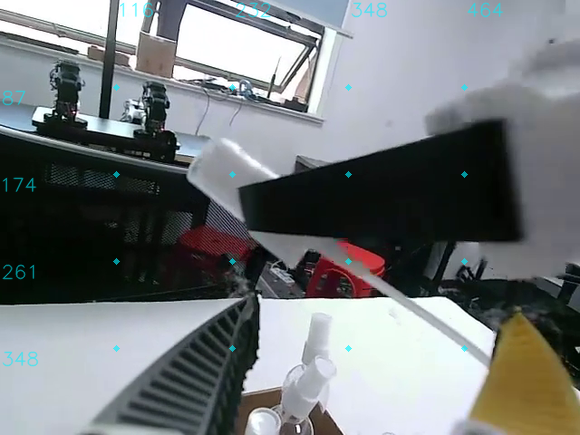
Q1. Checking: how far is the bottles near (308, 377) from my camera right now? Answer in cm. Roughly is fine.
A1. 28 centimeters

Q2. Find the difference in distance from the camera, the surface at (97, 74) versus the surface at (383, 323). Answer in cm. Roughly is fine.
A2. 105 centimeters

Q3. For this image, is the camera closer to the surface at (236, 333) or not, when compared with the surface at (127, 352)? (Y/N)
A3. Y

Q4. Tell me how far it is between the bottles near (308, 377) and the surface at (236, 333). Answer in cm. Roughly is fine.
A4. 20 centimeters

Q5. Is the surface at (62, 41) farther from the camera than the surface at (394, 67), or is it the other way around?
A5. the surface at (394, 67)

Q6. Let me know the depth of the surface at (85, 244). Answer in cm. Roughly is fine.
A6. 64 centimeters

